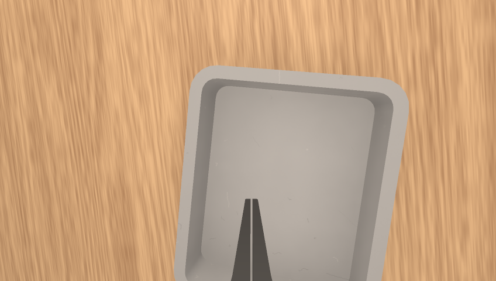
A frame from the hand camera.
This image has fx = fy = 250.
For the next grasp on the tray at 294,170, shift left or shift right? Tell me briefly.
Compared with the jaws, the tray at 294,170 is off to the right.
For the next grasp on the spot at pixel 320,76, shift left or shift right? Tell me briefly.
Compared with the jaws, the spot at pixel 320,76 is off to the right.
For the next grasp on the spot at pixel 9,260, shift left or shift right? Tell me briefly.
Compared with the jaws, the spot at pixel 9,260 is off to the left.
